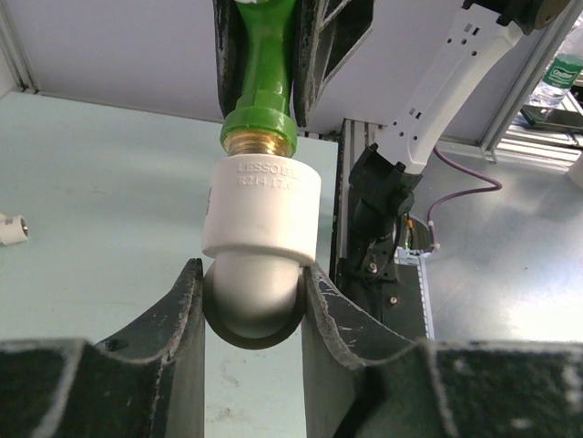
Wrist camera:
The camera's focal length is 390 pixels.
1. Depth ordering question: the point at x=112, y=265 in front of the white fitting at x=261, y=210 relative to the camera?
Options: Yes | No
No
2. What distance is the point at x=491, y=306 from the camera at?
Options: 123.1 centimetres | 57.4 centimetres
57.4 centimetres
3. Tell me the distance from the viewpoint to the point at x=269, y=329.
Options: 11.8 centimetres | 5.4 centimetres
11.8 centimetres
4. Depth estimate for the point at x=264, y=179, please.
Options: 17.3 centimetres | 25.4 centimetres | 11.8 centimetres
11.8 centimetres
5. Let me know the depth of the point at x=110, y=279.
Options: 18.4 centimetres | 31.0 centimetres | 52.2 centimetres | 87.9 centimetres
52.2 centimetres
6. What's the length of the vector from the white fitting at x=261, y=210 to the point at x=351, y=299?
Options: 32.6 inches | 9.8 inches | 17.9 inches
17.9 inches
